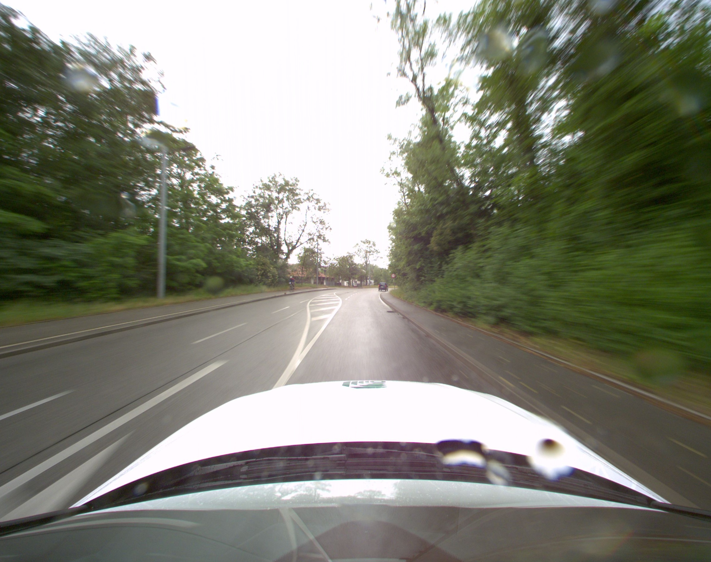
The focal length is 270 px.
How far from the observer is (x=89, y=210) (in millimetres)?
13274

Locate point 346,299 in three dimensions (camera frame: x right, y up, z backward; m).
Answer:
(-1.23, -1.69, -22.94)

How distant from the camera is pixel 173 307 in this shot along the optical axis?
42.5ft

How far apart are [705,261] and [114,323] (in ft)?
43.5

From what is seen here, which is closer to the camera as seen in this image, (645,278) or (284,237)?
(645,278)

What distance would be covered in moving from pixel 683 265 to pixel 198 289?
71.6 ft

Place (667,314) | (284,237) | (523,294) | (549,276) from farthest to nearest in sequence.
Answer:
(284,237), (523,294), (549,276), (667,314)

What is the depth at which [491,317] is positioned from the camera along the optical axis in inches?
302

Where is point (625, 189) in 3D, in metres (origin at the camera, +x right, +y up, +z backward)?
(5.37, 1.81, -5.40)

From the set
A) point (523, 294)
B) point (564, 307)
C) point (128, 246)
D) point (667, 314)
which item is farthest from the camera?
point (128, 246)

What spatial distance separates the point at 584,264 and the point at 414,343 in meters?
3.94

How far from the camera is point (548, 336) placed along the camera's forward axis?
18.3 feet

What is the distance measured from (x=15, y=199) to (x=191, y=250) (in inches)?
275

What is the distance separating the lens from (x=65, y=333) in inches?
273

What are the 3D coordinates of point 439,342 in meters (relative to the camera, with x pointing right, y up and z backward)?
(1.91, -1.52, -6.46)

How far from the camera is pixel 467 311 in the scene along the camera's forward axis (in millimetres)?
9340

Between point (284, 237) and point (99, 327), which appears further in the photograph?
point (284, 237)

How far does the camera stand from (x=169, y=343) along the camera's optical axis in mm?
6441

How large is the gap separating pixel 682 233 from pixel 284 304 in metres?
16.0

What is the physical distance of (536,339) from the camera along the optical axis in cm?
543

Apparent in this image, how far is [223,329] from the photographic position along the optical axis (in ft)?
27.3

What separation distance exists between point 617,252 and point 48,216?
1936cm

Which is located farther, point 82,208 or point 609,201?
point 82,208
